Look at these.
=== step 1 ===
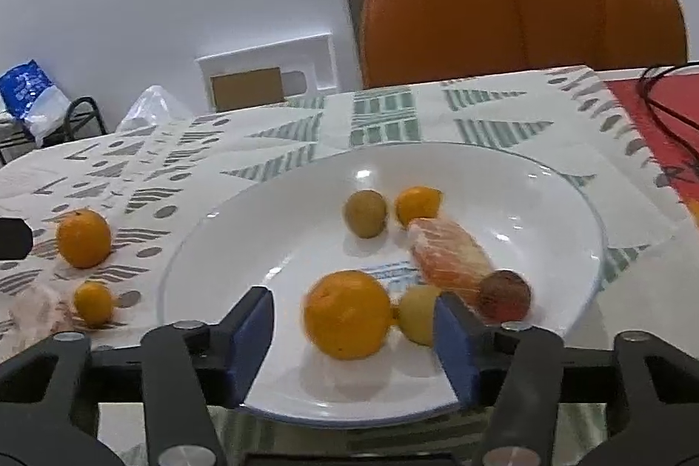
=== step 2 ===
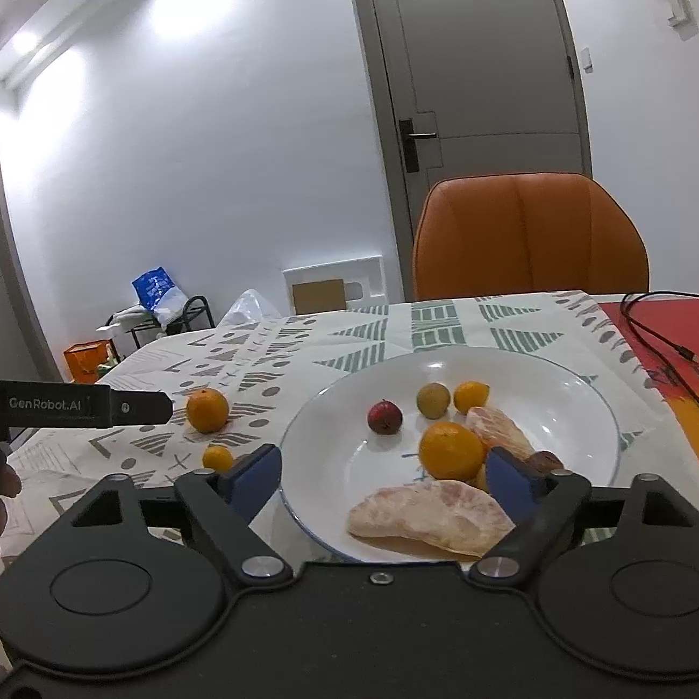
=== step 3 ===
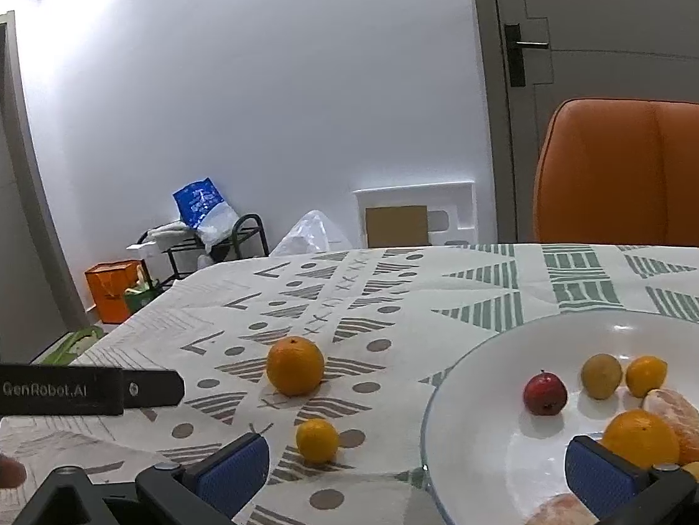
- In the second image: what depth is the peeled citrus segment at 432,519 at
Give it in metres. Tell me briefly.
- Looks like 0.192 metres.
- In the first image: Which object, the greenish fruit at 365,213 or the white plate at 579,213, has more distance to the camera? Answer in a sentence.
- The greenish fruit is more distant.
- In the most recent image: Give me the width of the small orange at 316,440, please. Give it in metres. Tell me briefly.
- Looks like 0.025 metres.
